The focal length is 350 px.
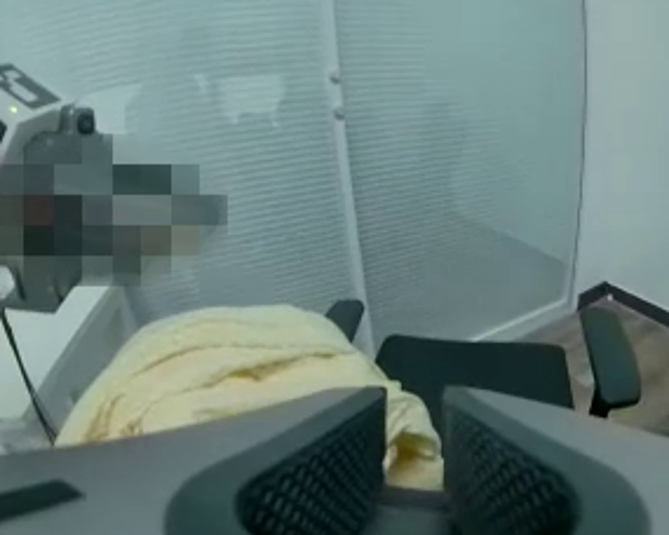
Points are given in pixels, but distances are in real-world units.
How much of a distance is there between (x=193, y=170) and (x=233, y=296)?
0.40m

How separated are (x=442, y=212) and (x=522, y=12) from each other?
81.1cm

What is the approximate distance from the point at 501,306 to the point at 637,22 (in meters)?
1.34

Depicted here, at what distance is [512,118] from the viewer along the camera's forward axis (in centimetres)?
111.1

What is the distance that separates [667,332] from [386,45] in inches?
66.53

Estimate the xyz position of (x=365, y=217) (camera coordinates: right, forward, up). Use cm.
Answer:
(9.5, 113.8, 16.2)

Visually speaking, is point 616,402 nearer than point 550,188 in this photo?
Yes

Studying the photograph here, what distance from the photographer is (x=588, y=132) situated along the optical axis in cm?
119.6

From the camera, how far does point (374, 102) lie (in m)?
1.01

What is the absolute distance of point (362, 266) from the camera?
3.936 feet

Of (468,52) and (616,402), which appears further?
(468,52)

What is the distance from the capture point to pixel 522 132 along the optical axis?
3.730ft

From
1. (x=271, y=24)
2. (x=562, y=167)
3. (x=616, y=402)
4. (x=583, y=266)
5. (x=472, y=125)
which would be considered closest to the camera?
(x=616, y=402)

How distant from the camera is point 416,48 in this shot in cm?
96.9

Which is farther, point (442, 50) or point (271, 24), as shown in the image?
point (442, 50)

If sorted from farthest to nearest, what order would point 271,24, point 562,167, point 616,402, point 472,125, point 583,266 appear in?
point 583,266 > point 562,167 > point 472,125 > point 271,24 > point 616,402

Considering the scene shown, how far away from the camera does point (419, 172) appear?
3.677 feet

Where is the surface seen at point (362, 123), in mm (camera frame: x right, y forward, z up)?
(74, 1031, 439)

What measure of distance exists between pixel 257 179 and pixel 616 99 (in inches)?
56.91

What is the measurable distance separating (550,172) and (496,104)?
0.39 m

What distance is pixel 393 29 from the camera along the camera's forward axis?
0.94 m

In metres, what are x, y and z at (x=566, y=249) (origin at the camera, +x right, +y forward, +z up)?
(1.043, 1.383, 0.061)

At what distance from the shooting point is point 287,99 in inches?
38.24
